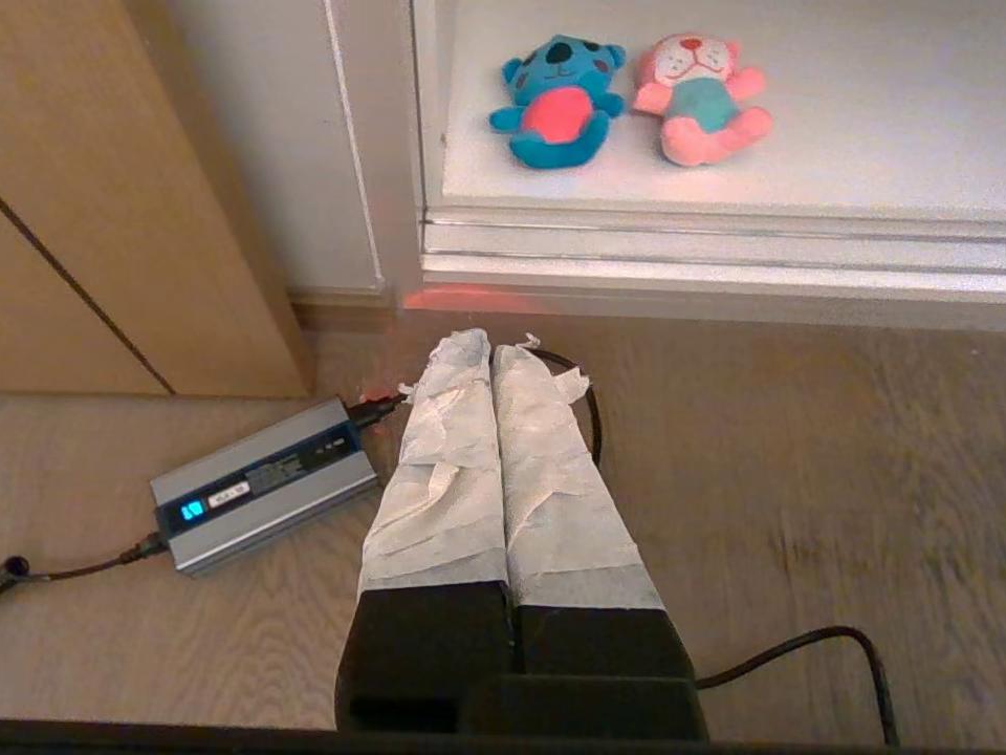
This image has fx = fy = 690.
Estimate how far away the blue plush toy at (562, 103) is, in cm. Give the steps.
Real span: about 13.3 cm
Endpoints: (511, 94), (618, 114)
Span in the image = sqrt((618 - 511)^2 + (114 - 94)^2) = 109 px
Distance = focal length * real span / span in the image = 690 * 13.3 / 109 = 84.2 cm
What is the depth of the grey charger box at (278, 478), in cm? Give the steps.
Real span: about 22.1 cm
Endpoints: (162, 532), (360, 442)
Span in the image = sqrt((360 - 162)^2 + (532 - 442)^2) = 217 px
Distance = focal length * real span / span in the image = 690 * 22.1 / 217 = 70.3 cm
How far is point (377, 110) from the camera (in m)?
0.568
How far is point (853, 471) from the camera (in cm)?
74.5
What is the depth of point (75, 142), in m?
0.433
